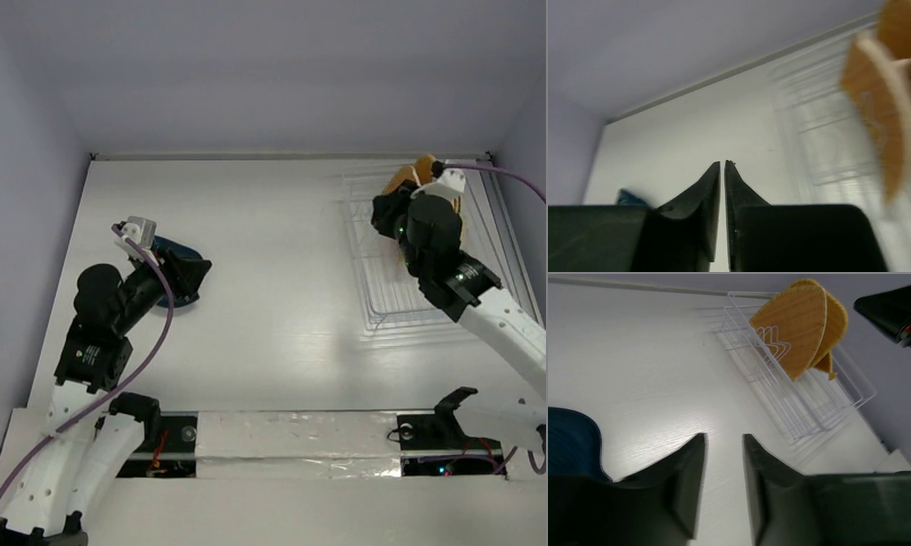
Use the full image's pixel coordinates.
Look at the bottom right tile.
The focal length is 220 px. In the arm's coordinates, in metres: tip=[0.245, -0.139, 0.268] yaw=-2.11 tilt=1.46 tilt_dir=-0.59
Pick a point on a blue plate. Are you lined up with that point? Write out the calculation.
Blue plate: pixel (570, 444)
Where the gripper would land if it went straight down: (658, 503)
Gap right in the image ~ -0.140 m
Gap up in the image ~ 0.067 m
Image right, in the arm's axes = (cos(yaw), sin(yaw)) = (cos(-2.11), sin(-2.11)) = (-0.513, -0.858)
Image up, in the arm's axes = (-sin(yaw), cos(yaw)) = (0.858, -0.513)
Move = gap right * image right + gap up * image up = -0.140 * (-0.513, -0.858) + 0.067 * (0.858, -0.513) = (0.129, 0.086) m
New position = tip + move = (0.245, -0.139) + (0.129, 0.086) = (0.374, -0.053) m
Distance to move = sqrt(0.129**2 + 0.086**2) = 0.155 m
Lined up (within 0.02 m)? 0.155 >= 0.02, so no
